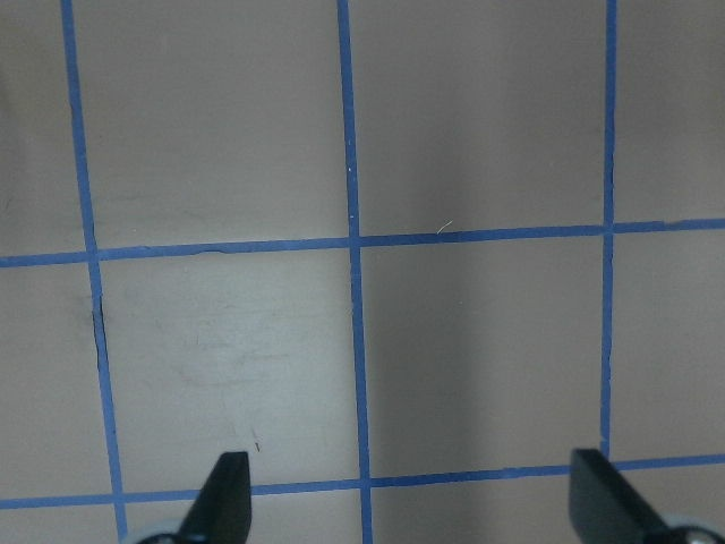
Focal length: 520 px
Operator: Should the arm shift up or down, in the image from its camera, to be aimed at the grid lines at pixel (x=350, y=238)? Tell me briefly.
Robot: Up.
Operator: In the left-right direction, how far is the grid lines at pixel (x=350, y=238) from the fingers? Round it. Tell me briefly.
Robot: For the grid lines at pixel (x=350, y=238): 0.03 metres left.
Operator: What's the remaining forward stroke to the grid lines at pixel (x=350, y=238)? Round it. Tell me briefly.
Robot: 0.34 metres from the fingertips.
